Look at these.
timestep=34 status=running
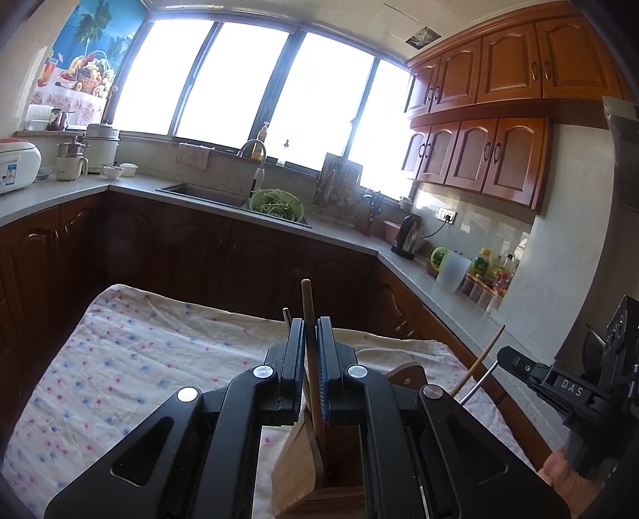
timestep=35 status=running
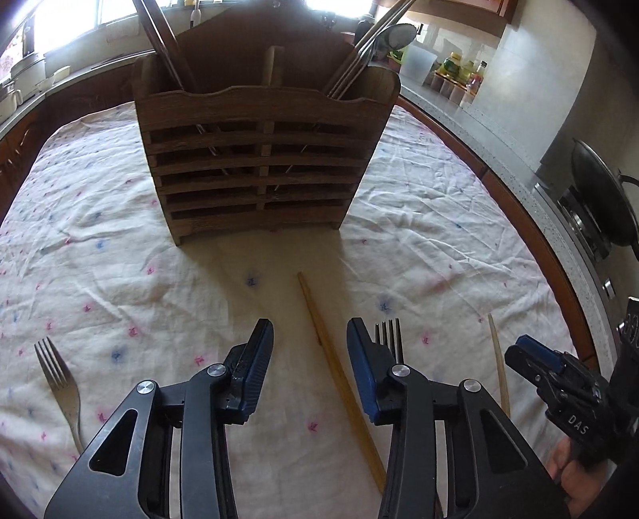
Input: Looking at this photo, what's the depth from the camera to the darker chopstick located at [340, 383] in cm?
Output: around 14 cm
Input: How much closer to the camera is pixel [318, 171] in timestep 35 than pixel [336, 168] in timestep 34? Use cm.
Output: 125 cm
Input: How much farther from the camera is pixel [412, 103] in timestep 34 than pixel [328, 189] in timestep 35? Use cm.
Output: 119 cm
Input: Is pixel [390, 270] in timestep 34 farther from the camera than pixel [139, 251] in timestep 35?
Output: yep
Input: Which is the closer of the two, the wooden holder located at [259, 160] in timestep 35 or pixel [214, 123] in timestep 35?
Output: pixel [214, 123] in timestep 35
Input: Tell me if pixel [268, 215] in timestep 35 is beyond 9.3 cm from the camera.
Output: yep
